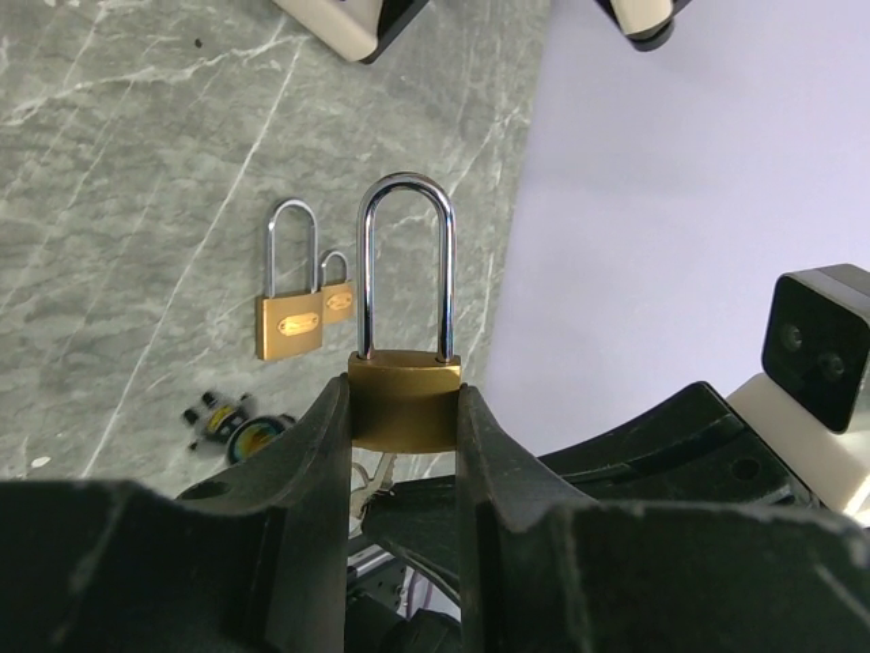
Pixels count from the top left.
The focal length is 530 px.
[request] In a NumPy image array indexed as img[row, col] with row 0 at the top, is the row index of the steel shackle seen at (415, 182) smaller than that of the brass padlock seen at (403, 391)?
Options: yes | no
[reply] yes
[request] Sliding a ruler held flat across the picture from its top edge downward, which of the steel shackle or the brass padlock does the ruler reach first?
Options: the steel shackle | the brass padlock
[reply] the steel shackle
